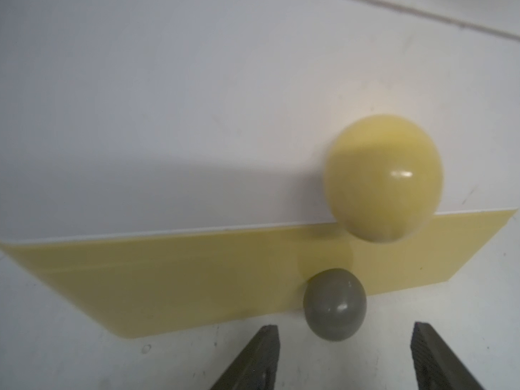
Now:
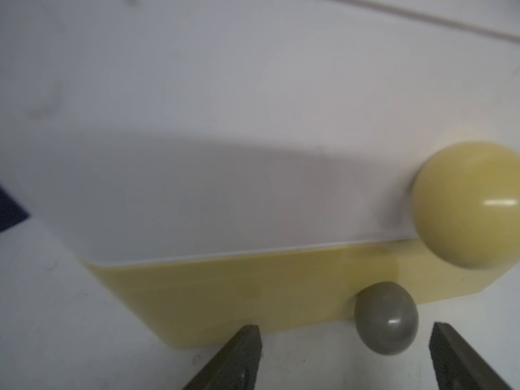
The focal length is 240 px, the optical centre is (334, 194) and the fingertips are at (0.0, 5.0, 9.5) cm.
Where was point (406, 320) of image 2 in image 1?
[351, 305]
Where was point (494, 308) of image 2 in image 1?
[458, 297]
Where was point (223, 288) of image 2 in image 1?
[159, 272]
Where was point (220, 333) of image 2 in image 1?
[167, 321]
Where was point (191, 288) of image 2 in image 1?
[122, 271]
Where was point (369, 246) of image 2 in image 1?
[302, 229]
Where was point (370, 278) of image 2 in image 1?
[320, 264]
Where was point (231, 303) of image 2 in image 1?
[173, 289]
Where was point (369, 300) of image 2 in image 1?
[317, 286]
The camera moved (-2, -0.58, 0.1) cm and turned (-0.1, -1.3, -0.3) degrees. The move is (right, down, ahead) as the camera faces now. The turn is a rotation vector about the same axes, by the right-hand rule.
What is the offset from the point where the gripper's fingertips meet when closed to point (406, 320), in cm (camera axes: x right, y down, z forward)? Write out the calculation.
In image 1: (351, 305)
Lens distortion: small
Without the rotation = (351, 305) rotated by (0.1, 1.3, 0.3) degrees = (356, 305)
Disparity in x = 356 - 406 = -50 px
Pixels from centre = 356 - 334 = 22 px
Depth = (focal length * move right - pixels from centre * move ahead) / disparity = (240 * (-2) - 22 * 0.1) / (-50) = (-480 - 2.2) / (-50) = -482.2 / (-50) = 9.6 cm
Right of the camera ~ 2.8 cm
Down from the camera ~ 4.7 cm
Offset = (right, down, depth) - fingertips = (2.8, 4.7, 9.6) - (0.0, 5.0, 9.5) = (2.8, -0.3, 0.1) cm
Between the fingers? maybe
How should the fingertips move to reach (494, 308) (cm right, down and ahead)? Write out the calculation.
In image 1: (458, 297)
Lens distortion: small
Without the rotation = (458, 297) rotated by (0.1, 1.3, 0.3) degrees = (464, 298)
Disparity in x = 464 - 494 = -30 px
Pixels from centre = 464 - 334 = 130 px
Depth = (focal length * move right - pixels from centre * move ahead) / disparity = (240 * (-2) - 130 * 0.1) / (-30) = (-480 - 13) / (-30) = -493 / (-30) = 16.4 cm
Right of the camera ~ 10.9 cm
Down from the camera ~ 7.2 cm
Offset = (right, down, depth) - fingertips = (10.9, 7.2, 16.4) - (0.0, 5.0, 9.5) = (10.9, 2.2, 6.9) cm
Between the fingers? no
